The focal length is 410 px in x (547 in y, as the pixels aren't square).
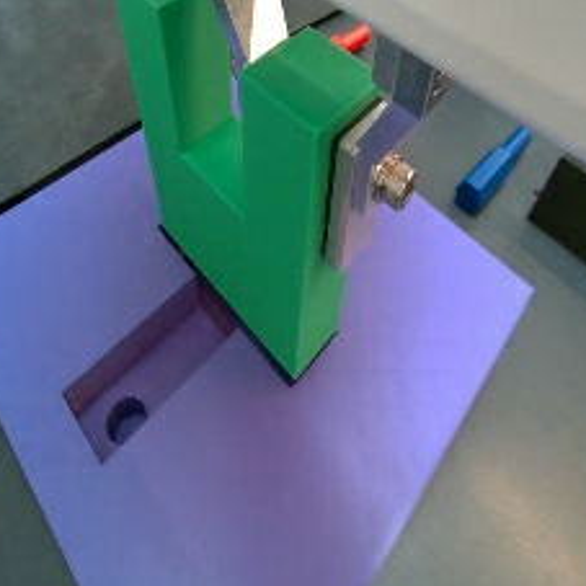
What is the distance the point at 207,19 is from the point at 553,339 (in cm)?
26.7

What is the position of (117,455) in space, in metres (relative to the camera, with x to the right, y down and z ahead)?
(-0.073, 0.051, 0.165)

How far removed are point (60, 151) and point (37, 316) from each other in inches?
6.22

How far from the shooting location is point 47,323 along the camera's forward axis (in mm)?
190

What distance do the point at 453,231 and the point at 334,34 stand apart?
0.288 meters

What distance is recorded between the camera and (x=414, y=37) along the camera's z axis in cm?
7.1

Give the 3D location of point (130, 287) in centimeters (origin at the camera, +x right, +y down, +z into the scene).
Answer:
(-8.3, -0.2, 20.5)

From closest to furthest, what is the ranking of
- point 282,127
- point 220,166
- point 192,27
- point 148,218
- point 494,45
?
1. point 494,45
2. point 282,127
3. point 192,27
4. point 220,166
5. point 148,218

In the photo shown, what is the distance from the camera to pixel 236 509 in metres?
0.160

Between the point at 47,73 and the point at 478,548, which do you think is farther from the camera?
the point at 47,73

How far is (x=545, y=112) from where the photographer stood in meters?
0.062

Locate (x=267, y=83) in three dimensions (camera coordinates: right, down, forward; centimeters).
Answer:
(-0.7, -4.4, 11.2)

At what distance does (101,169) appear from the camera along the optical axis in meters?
0.242

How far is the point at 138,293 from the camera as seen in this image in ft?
0.666

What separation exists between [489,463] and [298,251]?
0.563 ft

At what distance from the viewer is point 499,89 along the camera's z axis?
0.065 meters

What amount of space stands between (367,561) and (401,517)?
0.065 feet

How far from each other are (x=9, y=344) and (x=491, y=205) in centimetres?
34.4

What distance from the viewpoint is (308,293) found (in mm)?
148

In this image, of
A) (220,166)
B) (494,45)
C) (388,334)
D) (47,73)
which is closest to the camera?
(494,45)

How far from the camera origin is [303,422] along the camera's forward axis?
18.0cm

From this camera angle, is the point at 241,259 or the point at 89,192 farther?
the point at 89,192

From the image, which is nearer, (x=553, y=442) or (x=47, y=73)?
(x=553, y=442)
